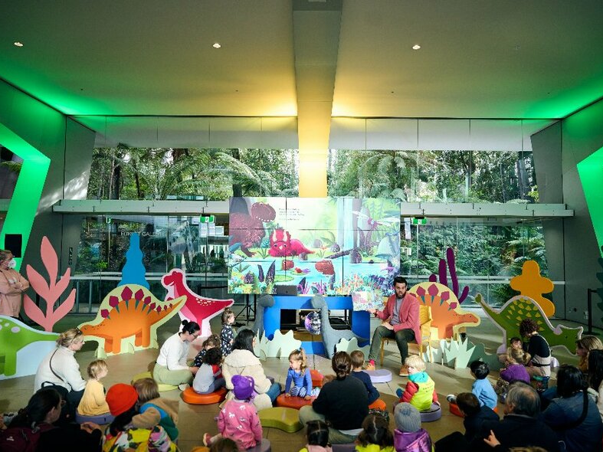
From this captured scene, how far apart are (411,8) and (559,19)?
218 cm

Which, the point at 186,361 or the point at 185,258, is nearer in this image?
the point at 186,361

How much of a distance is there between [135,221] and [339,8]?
368 inches

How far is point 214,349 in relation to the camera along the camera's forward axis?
18.9ft

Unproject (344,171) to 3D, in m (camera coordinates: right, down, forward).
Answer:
(1.18, -1.51, 13.38)

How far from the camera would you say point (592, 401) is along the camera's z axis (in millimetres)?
4045

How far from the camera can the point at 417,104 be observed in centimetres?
1132

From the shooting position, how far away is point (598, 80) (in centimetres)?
948

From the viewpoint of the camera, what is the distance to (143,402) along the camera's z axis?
3.88 meters

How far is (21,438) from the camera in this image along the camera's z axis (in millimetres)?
3242

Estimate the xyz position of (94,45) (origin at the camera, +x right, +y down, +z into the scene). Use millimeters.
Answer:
(-3387, -2955, 7993)

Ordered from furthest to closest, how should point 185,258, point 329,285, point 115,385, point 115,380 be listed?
point 185,258
point 329,285
point 115,380
point 115,385

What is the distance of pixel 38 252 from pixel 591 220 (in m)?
13.5

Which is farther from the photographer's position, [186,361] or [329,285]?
[329,285]

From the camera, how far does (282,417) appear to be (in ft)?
16.6

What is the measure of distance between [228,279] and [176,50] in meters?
5.40

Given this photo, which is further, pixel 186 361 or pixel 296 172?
pixel 296 172

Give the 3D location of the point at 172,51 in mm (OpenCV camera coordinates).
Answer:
(-2179, -2935, 8203)

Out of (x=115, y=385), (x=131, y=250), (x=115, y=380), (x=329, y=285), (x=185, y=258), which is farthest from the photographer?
(x=185, y=258)

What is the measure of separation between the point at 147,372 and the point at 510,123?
36.1 ft

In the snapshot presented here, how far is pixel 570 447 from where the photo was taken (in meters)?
3.98

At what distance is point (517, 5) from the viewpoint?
6501mm

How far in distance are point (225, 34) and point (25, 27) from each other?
300cm
